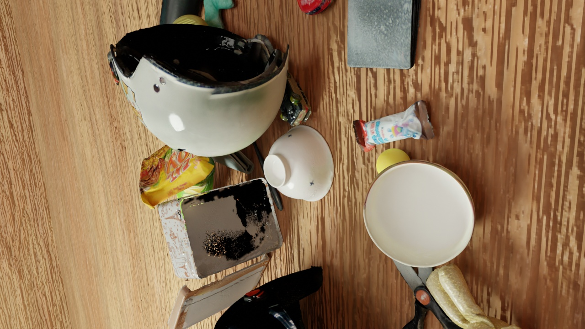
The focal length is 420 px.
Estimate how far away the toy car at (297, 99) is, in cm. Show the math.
Edge pixels: (291, 74), (281, 119)
Physical size across the view ≈ 6.8 cm
Size in the image = √((291 − 281)² + (119 − 74)²) = 46 px
Distance from the camera = focal length × physical size / size in the image = 420 × 6.8 / 46 = 62.1 cm
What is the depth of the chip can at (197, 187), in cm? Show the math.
Edge pixels: (204, 157), (180, 198)
Physical size across the view ≈ 9.2 cm
Size in the image = √((204 − 180)² + (198 − 157)²) = 48 px
Distance from the camera = focal length × physical size / size in the image = 420 × 9.2 / 48 = 80.5 cm
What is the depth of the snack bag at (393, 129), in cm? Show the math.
Edge pixels: (355, 139), (428, 118)
Physical size across the view ≈ 9.0 cm
Size in the image = √((428 − 355)² + (139 − 118)²) = 76 px
Distance from the camera = focal length × physical size / size in the image = 420 × 9.0 / 76 = 49.7 cm
